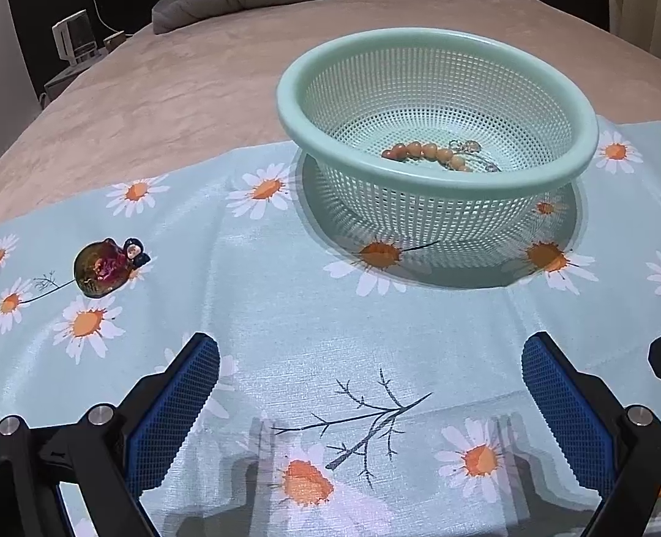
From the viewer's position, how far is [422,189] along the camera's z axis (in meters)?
0.155

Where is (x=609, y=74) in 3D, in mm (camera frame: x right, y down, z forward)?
(415, -282, 393)

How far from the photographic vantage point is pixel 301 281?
21.0cm

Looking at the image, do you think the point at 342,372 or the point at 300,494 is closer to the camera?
the point at 300,494

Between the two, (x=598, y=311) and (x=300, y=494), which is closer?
(x=300, y=494)

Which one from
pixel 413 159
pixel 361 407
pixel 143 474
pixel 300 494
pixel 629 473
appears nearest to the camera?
pixel 629 473

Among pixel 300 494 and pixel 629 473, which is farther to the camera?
pixel 300 494

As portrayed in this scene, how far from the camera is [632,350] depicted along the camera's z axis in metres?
0.155

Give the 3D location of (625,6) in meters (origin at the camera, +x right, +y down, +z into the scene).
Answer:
(1.144, -1.011, 0.859)

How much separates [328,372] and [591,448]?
0.128 metres

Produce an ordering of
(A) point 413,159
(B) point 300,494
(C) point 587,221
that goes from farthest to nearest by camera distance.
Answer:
(A) point 413,159 > (C) point 587,221 > (B) point 300,494

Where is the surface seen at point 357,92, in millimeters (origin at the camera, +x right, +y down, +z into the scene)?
(20, -143, 285)

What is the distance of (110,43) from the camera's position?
1.113 meters

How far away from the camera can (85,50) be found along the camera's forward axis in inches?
44.93

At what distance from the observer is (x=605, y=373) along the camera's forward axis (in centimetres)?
15.1

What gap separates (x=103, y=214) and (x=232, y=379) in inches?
8.27

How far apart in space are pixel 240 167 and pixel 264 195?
0.046 m

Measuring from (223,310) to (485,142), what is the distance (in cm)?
24.2

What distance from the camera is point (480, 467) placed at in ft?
0.452

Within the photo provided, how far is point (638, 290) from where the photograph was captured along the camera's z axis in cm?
17.6

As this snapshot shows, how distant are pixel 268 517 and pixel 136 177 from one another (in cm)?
30.5

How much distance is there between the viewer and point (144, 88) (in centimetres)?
53.0

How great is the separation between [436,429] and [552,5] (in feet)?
5.501
